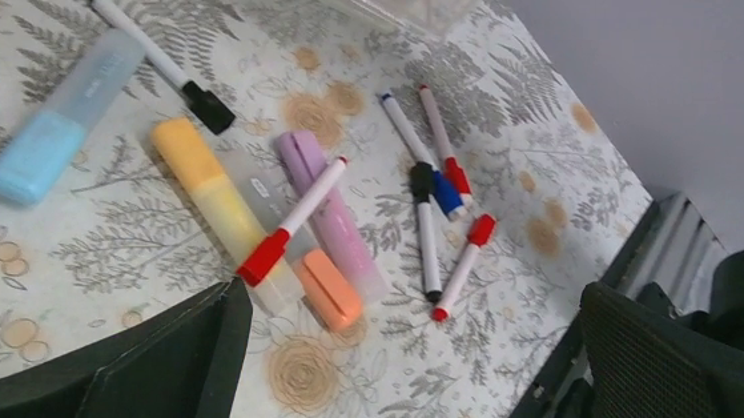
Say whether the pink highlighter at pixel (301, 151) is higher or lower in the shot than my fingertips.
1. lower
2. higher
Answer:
2
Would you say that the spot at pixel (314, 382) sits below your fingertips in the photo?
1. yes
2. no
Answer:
1
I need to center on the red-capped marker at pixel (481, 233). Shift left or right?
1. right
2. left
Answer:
1
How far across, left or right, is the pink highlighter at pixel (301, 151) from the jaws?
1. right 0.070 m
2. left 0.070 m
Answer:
2
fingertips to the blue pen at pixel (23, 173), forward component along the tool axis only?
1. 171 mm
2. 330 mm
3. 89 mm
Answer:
3
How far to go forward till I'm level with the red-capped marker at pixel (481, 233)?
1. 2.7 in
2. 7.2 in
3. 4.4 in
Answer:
2
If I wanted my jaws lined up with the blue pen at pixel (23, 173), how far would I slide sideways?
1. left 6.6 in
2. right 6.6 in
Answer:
1
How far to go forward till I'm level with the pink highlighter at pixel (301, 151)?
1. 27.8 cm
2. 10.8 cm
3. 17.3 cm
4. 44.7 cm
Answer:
3
